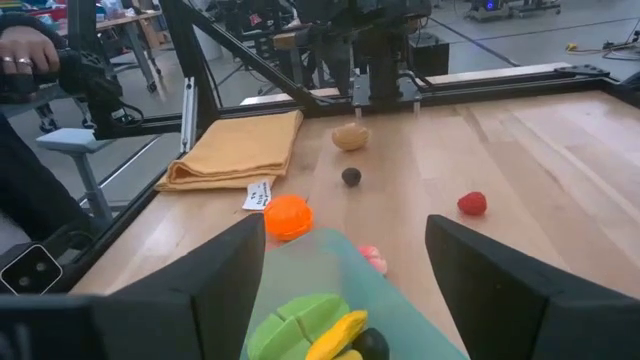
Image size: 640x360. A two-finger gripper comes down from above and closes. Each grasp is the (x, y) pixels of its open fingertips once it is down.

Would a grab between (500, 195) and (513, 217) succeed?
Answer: No

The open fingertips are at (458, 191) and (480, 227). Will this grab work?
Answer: Yes

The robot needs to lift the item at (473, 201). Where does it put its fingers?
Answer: [[448, 207], [495, 208]]

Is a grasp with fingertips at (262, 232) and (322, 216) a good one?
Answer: Yes

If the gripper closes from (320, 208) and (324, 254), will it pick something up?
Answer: No

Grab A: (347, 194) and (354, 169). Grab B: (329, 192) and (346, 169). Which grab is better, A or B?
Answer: A

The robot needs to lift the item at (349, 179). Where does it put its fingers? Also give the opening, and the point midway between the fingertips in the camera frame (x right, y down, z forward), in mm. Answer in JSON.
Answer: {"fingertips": [[327, 182], [377, 179]], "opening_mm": 65, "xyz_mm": [42, 5, 414]}

